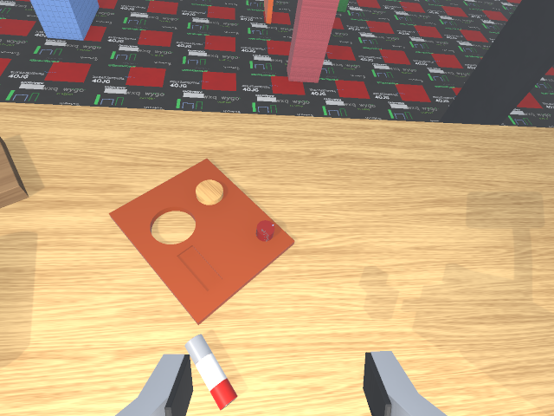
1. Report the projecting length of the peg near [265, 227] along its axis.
1.4 centimeters
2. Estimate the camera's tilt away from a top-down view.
35°
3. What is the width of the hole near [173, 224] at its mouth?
5.1 centimeters
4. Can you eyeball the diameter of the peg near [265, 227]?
2.1 centimeters
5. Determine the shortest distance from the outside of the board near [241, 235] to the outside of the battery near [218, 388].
1.2 centimeters
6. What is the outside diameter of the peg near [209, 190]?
3.4 centimeters
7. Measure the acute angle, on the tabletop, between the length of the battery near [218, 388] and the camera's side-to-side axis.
53°
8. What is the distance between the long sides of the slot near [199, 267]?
2.1 centimeters
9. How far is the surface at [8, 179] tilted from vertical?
90°
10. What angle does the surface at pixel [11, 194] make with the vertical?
1°
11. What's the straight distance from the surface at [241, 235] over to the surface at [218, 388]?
16.1 centimeters
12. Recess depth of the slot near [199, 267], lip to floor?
0.3 centimeters
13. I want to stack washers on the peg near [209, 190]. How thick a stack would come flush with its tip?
0.8 centimeters
